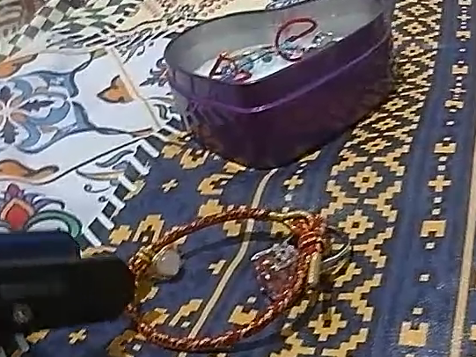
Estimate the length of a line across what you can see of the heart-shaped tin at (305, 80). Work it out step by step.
Physical span ~ 8.9 cm
Opposite edges: (177, 106), (392, 63)
Apparent span = sqrt((392 - 177)**2 + (106 - 63)**2) = 219 px
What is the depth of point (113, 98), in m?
0.276
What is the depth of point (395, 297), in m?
0.147
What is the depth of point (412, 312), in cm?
14.1
